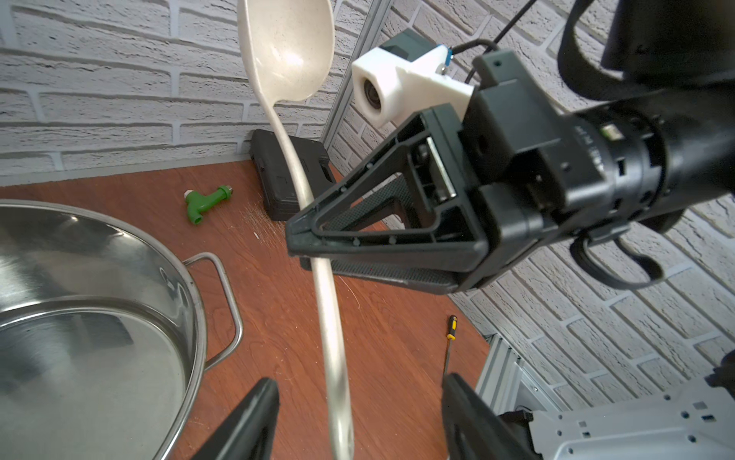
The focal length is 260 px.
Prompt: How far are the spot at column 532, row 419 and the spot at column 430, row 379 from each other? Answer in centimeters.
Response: 16.7 cm

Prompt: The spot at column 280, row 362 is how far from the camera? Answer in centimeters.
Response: 38.6 cm

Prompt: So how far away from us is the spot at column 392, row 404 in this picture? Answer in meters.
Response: 0.432 m

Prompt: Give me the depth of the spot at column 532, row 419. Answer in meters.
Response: 0.381 m

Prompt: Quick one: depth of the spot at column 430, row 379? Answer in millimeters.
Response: 497 mm

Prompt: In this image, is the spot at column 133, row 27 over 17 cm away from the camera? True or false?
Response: true

